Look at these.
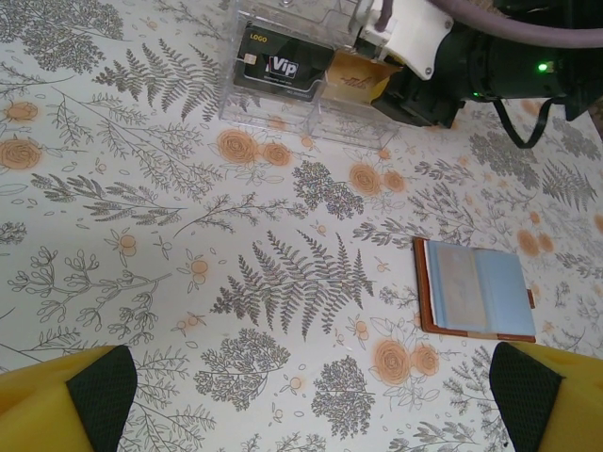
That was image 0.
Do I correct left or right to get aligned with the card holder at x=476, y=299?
The side of the gripper that the card holder at x=476, y=299 is on is the right.
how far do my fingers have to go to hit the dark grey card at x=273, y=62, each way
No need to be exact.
For the jaws to reach the dark grey card at x=273, y=62, they need to travel 3cm to the left, 6cm up and 31cm forward.
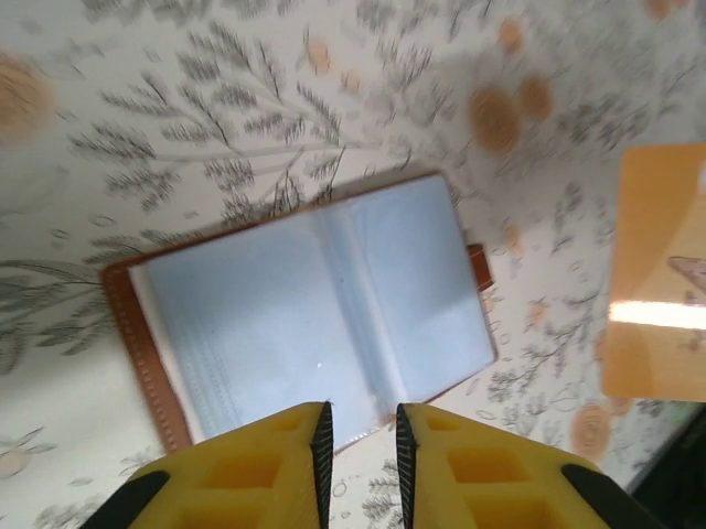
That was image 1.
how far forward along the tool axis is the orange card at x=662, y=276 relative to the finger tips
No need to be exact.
Along the gripper's pointing direction, the orange card at x=662, y=276 lies ahead of the fingertips by 5cm.
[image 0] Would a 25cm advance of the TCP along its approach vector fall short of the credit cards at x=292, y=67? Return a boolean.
True
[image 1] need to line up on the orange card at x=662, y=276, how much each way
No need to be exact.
To center the orange card at x=662, y=276 on the tool axis, the gripper moves 10cm to the right and 1cm up.
